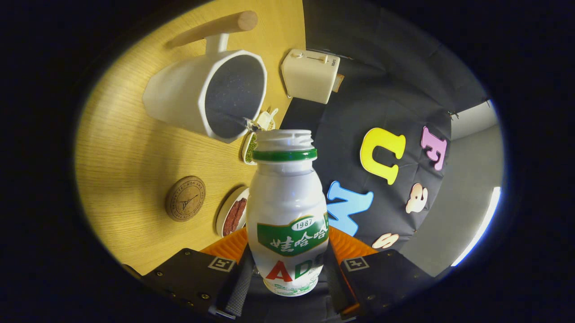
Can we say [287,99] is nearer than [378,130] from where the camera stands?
Yes

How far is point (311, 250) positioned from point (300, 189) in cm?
5.2

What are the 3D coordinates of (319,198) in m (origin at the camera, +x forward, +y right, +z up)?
(0.090, 0.018, -0.023)

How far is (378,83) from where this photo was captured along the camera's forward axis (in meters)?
0.72

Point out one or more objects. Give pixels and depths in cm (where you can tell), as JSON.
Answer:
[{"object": "table", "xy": [125, 148]}, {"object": "cup", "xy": [206, 92]}, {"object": "bottle", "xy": [287, 211], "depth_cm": 7.9}, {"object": "coaster", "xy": [185, 198], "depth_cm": 19.6}]

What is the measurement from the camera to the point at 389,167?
0.75 m

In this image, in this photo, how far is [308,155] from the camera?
8.4cm

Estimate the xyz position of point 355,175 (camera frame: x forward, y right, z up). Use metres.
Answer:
(0.762, 0.358, -0.053)

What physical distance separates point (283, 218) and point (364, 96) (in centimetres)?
97.2

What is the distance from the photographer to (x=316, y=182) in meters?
0.09

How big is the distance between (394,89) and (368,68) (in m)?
0.26

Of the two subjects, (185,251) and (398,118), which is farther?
(398,118)

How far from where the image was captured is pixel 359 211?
757mm

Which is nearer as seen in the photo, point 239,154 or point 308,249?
point 308,249

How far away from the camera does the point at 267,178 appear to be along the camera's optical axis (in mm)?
84

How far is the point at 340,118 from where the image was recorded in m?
0.76

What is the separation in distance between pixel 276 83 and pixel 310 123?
368 mm

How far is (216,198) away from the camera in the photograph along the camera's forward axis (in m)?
0.32
